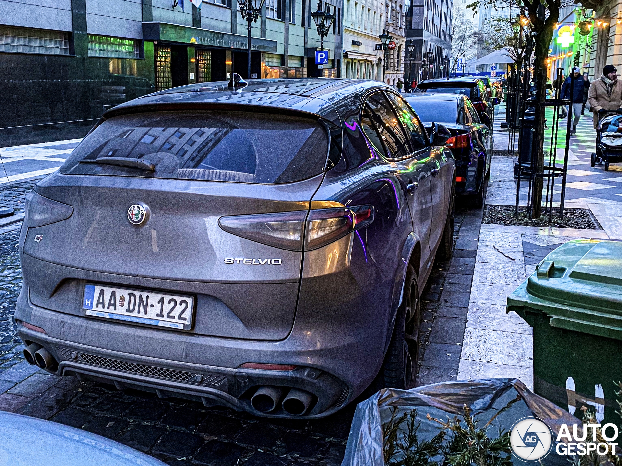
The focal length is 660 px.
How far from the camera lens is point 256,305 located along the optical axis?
2543 mm

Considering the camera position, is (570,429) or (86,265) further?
(86,265)

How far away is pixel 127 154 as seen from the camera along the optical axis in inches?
115

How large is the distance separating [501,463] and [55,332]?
6.44ft

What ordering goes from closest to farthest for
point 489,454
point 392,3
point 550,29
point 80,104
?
point 489,454 → point 550,29 → point 80,104 → point 392,3

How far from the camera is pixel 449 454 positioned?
67.6 inches

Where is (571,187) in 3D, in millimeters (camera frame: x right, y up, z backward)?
(4079, 710, -10305)

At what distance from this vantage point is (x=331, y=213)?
2.63 m

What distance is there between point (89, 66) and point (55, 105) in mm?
1999

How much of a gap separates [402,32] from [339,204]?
81049 millimetres

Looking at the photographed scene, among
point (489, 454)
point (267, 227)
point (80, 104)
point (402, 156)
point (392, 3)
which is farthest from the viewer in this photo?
point (392, 3)

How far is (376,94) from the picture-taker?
4.11 metres

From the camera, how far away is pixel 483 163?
346 inches

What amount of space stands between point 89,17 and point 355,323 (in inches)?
747

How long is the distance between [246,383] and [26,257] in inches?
47.8

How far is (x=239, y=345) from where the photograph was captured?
2.56m

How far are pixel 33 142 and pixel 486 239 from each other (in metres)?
13.6

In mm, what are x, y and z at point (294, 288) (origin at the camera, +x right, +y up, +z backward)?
(-64, -214, -2543)

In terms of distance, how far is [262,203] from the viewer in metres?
2.58

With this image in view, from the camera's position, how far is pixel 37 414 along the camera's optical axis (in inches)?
130

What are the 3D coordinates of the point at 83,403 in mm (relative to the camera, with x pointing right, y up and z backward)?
(-1178, -887, -3410)

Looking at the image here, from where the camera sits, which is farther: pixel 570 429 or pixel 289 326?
pixel 289 326
